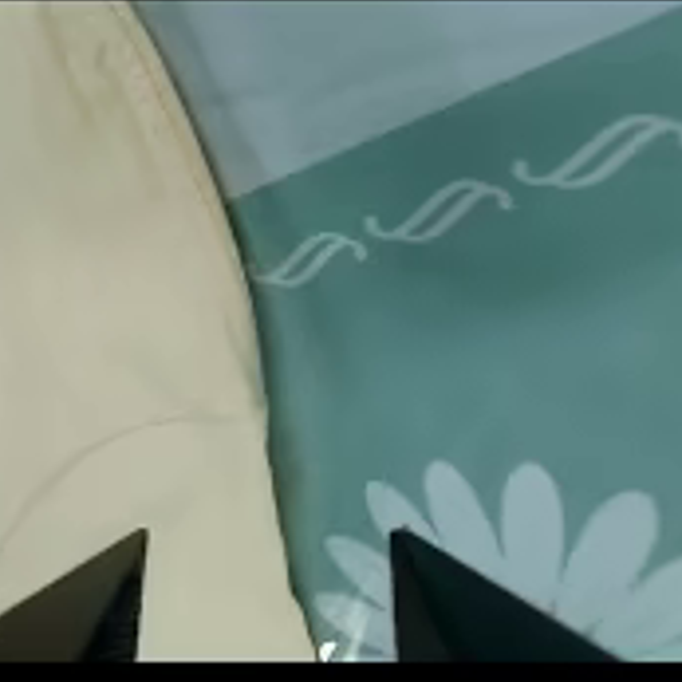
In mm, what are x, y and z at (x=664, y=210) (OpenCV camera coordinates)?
(63, -26, 186)

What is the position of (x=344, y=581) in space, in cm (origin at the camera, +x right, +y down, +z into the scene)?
(0.1, 6.9, 25.9)

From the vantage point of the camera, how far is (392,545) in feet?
0.632

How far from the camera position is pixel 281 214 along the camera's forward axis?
0.224 m

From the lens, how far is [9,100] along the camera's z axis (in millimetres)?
245

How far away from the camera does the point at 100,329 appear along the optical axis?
0.866ft

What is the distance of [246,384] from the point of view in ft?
0.816

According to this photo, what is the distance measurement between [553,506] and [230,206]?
10.9 cm

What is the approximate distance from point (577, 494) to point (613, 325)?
0.044 m

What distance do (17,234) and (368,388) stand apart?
0.116m

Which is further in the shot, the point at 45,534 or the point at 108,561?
the point at 45,534

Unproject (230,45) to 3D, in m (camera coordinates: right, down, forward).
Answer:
(-0.026, -0.069, 0.212)

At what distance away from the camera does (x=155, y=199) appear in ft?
0.778

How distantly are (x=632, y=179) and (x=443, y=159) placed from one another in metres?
0.039

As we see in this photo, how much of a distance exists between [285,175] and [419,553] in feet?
0.314

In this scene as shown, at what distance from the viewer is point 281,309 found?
0.769 feet

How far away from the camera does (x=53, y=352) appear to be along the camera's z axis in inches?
10.90

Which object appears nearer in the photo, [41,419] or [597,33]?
[597,33]

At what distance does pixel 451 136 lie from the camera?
19.8 cm

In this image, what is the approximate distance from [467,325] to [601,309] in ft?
0.099
